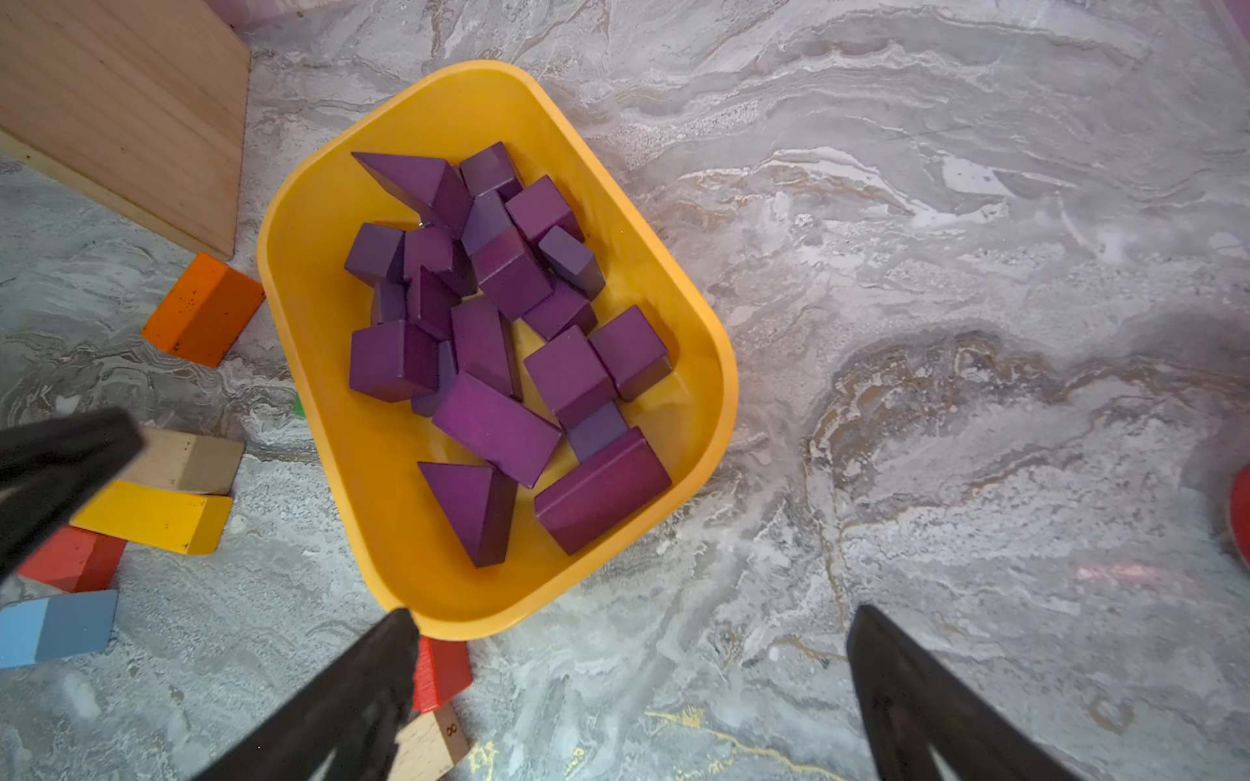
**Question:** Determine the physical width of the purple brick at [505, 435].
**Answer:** 30 millimeters

